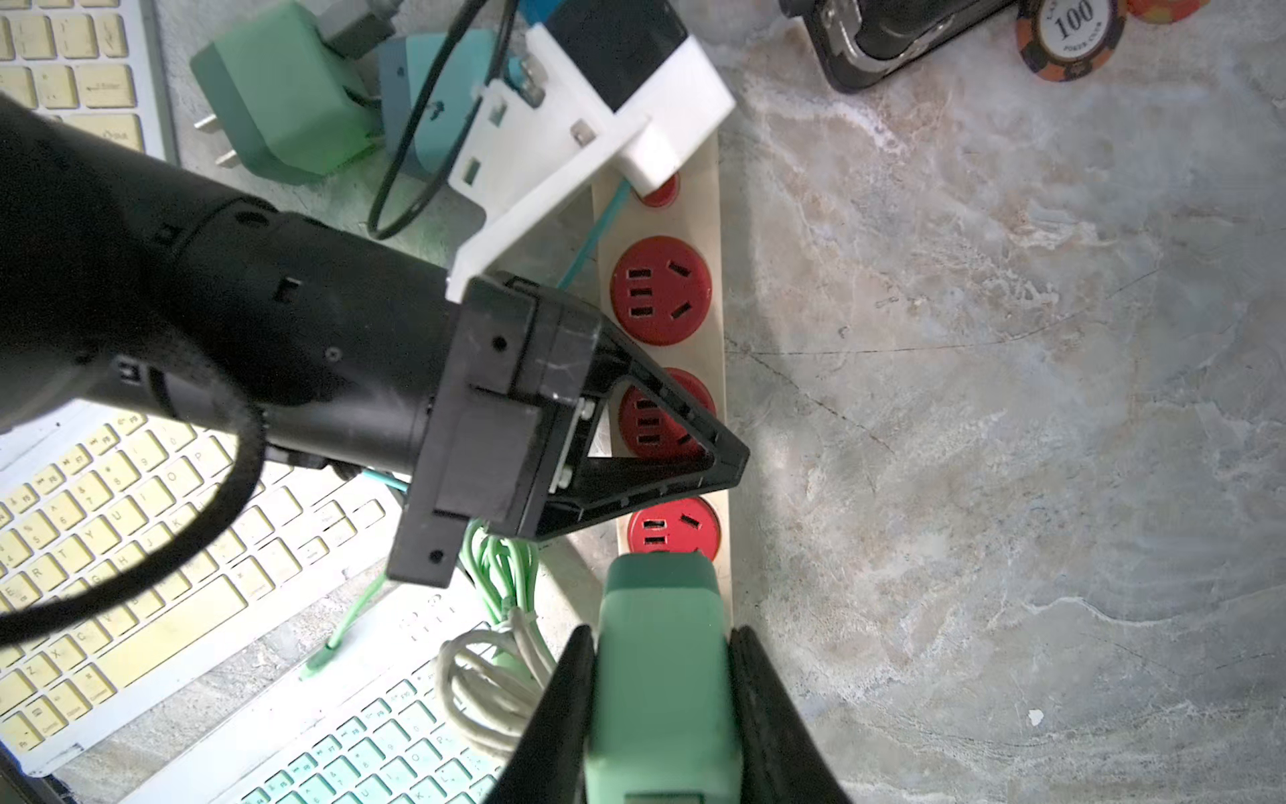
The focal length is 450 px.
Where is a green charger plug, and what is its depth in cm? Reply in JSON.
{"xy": [297, 115], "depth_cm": 15.9}
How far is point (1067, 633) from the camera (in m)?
0.220
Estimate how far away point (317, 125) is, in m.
0.161
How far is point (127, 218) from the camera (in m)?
0.089
